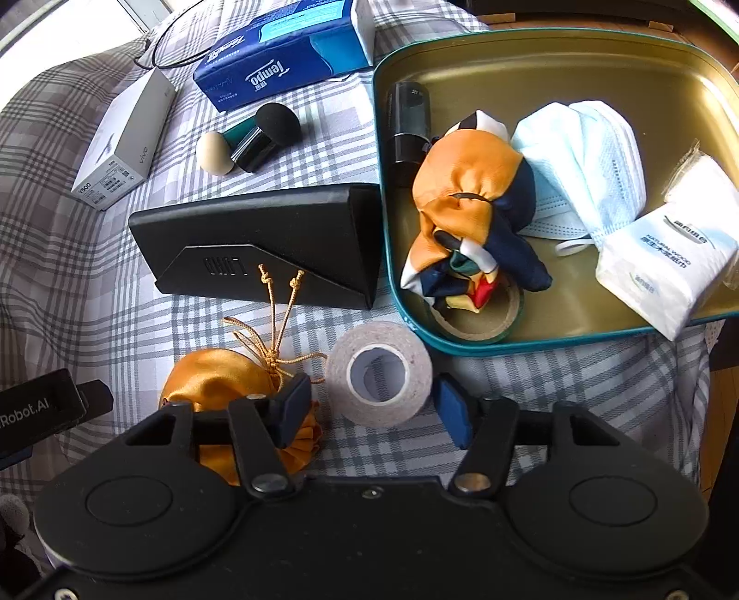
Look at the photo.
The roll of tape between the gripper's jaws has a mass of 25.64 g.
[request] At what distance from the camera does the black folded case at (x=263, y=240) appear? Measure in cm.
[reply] approx. 16.4 centimetres
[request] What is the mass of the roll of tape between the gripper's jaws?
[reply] The roll of tape has a mass of 25.64 g.
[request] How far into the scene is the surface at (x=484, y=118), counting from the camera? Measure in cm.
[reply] approx. 15.6 centimetres
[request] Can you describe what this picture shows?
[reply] A black gripper is positioned around a roll of tape on a checked cloth, with a drawstring pouch, a black case, boxes and a metal tray of small items nearby.
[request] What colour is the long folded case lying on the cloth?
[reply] The long folded case is black.
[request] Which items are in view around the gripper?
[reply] Tape rolls, drawstring pouch, black case, Tempo box, white box, face mask, tissue packet, fabric toy, metal tray
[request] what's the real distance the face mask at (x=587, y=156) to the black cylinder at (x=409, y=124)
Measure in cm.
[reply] approx. 9.9 centimetres
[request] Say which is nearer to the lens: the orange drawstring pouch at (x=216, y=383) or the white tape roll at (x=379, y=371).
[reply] the orange drawstring pouch
